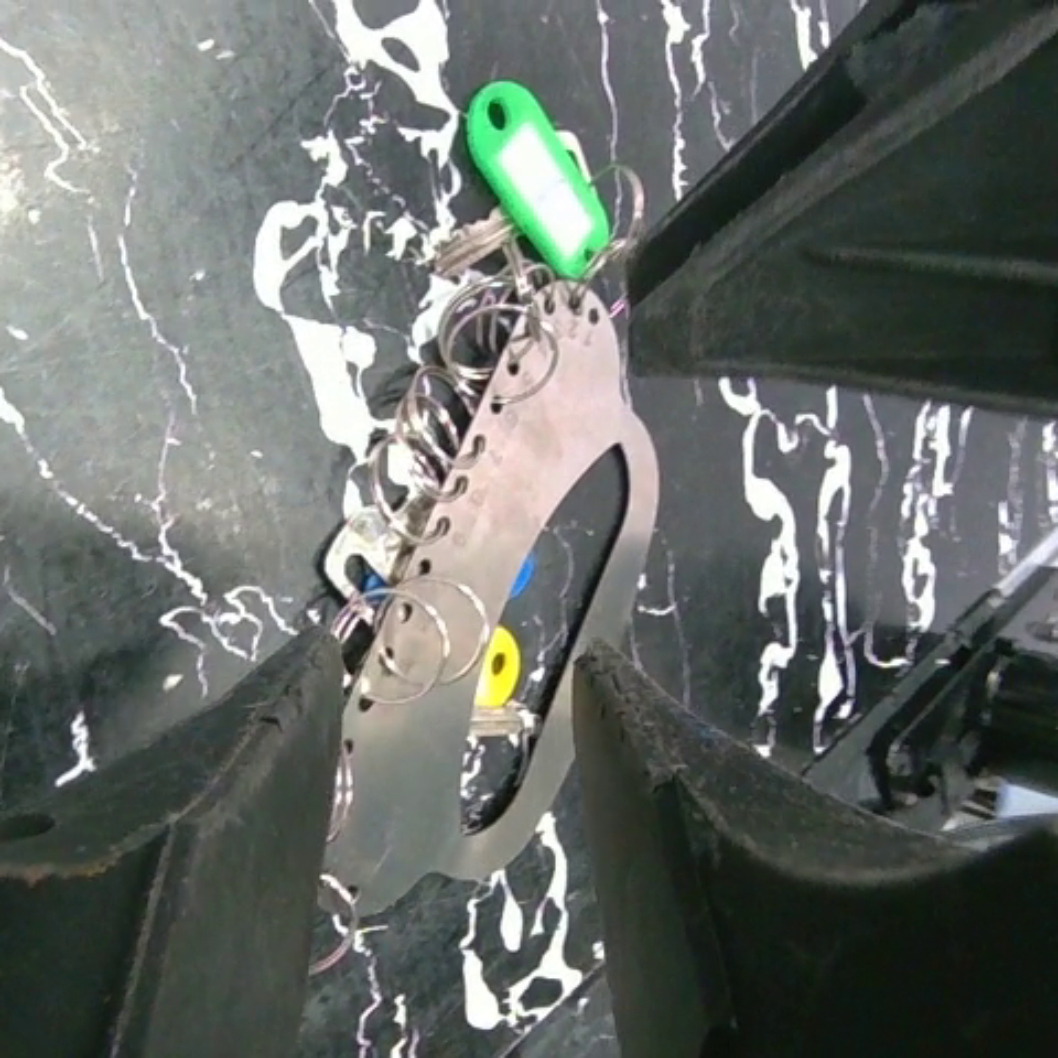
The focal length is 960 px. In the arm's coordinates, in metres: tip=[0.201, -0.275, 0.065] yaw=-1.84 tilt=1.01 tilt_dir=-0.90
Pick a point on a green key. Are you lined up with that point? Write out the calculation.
Green key: at (536, 177)
Going straight down, the gripper lands at: (278, 604)
Gap right in the image: about 0.064 m
Gap up in the image: about 0.089 m
Image right, in the arm's axes = (cos(yaw), sin(yaw)) = (cos(-1.84), sin(-1.84)) = (-0.266, -0.964)
Image up, in the arm's axes = (-sin(yaw), cos(yaw)) = (0.964, -0.266)
Move = gap right * image right + gap up * image up = 0.064 * (-0.266, -0.964) + 0.089 * (0.964, -0.266) = (0.069, -0.085) m
New position = tip + move = (0.201, -0.275) + (0.069, -0.085) = (0.270, -0.360) m
Length of the move = sqrt(0.069^2 + (-0.085)^2) = 0.109 m
Lined up (within 0.02 m)? 0.109 >= 0.02, so no
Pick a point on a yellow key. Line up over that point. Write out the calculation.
Yellow key: at (497, 662)
Going straight down, the gripper lands at: (278, 604)
Gap right in the image: about 0.059 m
Gap up in the image: about -0.021 m
Image right, in the arm's axes = (cos(yaw), sin(yaw)) = (cos(-1.84), sin(-1.84)) = (-0.266, -0.964)
Image up, in the arm's axes = (-sin(yaw), cos(yaw)) = (0.964, -0.266)
Move = gap right * image right + gap up * image up = 0.059 * (-0.266, -0.964) + (-0.021) * (0.964, -0.266) = (-0.036, -0.051) m
New position = tip + move = (0.201, -0.275) + (-0.036, -0.051) = (0.165, -0.326) m
Length of the move = sqrt((-0.036)^2 + (-0.051)^2) = 0.062 m
Already lined up (within 0.02 m)? 0.062 >= 0.02, so no
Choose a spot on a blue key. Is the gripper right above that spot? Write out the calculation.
Blue key: at (523, 578)
Going straight down, the gripper lands at: (278, 604)
Gap right in the image: about 0.067 m
Gap up in the image: about -0.002 m
Image right, in the arm's axes = (cos(yaw), sin(yaw)) = (cos(-1.84), sin(-1.84)) = (-0.266, -0.964)
Image up, in the arm's axes = (-sin(yaw), cos(yaw)) = (0.964, -0.266)
Move = gap right * image right + gap up * image up = 0.067 * (-0.266, -0.964) + (-0.002) * (0.964, -0.266) = (-0.020, -0.064) m
New position = tip + move = (0.201, -0.275) + (-0.020, -0.064) = (0.181, -0.339) m
Length of the move = sqrt((-0.020)^2 + (-0.064)^2) = 0.067 m
Lined up (within 0.02 m)? 0.067 >= 0.02, so no
